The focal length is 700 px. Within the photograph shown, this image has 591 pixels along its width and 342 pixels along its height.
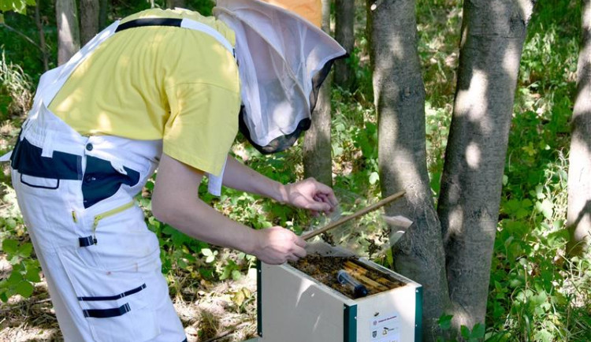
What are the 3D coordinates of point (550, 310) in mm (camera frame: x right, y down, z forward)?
(1170, 642, 3193)

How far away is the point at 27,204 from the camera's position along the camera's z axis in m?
1.95

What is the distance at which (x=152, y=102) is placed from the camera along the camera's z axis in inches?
70.5

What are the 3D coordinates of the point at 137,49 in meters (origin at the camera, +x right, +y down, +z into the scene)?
(-0.41, -0.31, 1.80)

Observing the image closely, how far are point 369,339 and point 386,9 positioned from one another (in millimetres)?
1123

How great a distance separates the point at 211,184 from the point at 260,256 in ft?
0.88

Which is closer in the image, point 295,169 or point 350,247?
point 350,247

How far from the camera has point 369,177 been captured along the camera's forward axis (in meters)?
4.46

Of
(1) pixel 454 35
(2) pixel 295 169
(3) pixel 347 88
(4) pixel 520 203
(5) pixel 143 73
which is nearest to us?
(5) pixel 143 73

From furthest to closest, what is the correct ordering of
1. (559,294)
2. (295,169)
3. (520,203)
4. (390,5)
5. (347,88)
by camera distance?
(347,88) > (295,169) > (520,203) > (559,294) > (390,5)

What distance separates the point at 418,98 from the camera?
2.55 m

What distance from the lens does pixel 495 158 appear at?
2.67 m

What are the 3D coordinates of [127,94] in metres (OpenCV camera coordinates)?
(-0.44, -0.20, 1.80)

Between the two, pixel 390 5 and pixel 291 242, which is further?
pixel 390 5

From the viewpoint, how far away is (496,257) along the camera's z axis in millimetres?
3730

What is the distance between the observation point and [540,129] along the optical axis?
546 centimetres

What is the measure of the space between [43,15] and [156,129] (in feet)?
26.7

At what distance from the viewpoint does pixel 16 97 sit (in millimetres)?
6180

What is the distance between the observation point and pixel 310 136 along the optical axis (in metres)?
4.27

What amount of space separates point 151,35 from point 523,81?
17.2 feet

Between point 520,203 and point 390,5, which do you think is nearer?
point 390,5

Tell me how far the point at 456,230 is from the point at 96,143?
1.54 m

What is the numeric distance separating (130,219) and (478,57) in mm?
1453
